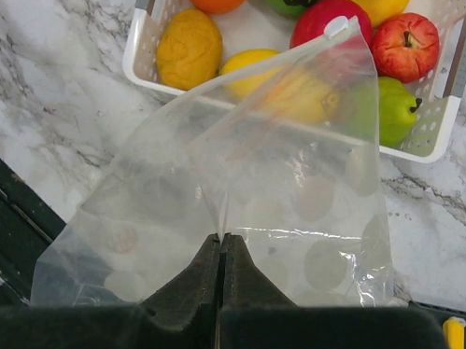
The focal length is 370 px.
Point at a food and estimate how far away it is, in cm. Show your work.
Position in the image: (190, 44)
Edges: (160, 38), (219, 62)
Size in pixels = sqrt((219 - 160)^2 + (62 - 38)^2) = 64 px
True size ≈ 6.0 cm
Depth = focal length * true size / size in pixels = 370 * 6.0 / 64 = 34.7 cm
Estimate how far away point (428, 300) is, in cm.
40.8
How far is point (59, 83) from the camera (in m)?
0.402
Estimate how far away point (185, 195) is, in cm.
21.2
